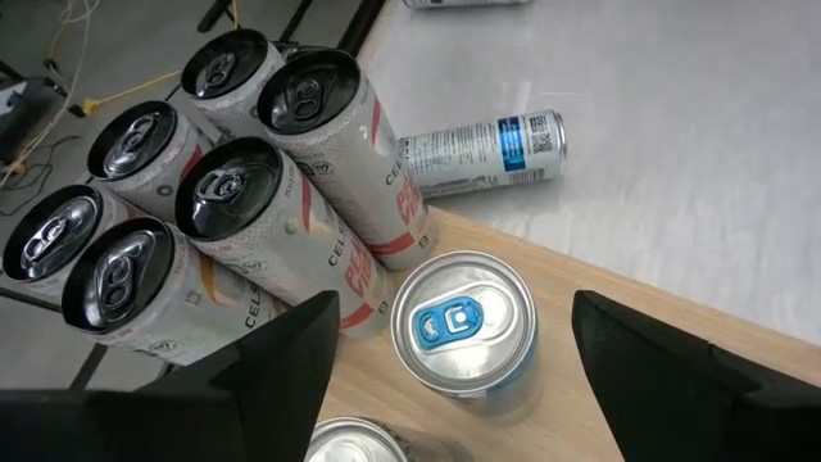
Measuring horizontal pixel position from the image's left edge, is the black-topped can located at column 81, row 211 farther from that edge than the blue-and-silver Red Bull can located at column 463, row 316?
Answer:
no
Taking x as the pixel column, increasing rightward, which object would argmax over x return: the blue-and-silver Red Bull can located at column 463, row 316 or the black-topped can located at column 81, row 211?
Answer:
the blue-and-silver Red Bull can
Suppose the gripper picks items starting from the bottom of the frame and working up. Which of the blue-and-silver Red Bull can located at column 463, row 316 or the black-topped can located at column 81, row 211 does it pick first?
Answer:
the blue-and-silver Red Bull can
